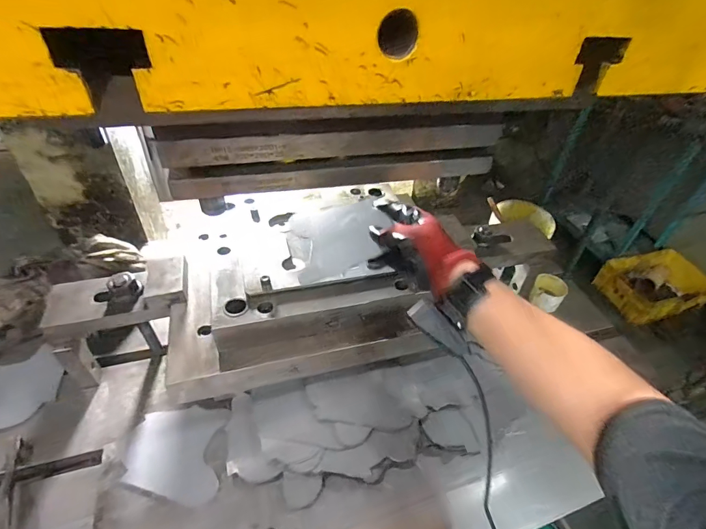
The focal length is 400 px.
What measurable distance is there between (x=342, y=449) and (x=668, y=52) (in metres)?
0.527

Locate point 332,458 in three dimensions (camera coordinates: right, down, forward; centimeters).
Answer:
(-2.5, 25.2, 51.8)

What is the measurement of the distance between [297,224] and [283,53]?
36.7cm

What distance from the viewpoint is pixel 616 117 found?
1.720 m

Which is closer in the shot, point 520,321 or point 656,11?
point 656,11

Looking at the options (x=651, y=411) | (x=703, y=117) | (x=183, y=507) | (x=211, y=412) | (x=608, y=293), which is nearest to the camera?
(x=651, y=411)

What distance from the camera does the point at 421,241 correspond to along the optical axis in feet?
1.442

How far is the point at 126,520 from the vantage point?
511 mm

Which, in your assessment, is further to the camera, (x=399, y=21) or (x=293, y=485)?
(x=293, y=485)

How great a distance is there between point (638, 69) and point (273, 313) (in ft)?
1.445

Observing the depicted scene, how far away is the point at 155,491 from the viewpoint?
0.535m

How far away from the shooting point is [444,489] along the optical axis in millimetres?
536

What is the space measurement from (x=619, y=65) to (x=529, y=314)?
0.706 ft

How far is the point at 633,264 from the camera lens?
1889 mm

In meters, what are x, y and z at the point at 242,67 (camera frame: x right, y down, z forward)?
(-0.058, -0.104, 0.213)

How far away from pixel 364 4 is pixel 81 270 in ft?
2.358

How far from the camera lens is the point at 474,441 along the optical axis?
1.789 feet

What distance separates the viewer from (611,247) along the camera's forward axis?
6.829ft

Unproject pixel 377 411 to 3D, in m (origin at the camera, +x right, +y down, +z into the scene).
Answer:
(0.035, 0.206, 0.558)

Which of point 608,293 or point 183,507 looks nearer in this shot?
point 183,507

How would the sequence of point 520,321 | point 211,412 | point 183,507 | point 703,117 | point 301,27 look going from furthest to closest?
point 703,117 → point 211,412 → point 183,507 → point 520,321 → point 301,27

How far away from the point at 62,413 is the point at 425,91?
0.673 meters

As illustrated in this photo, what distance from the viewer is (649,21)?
0.256 metres
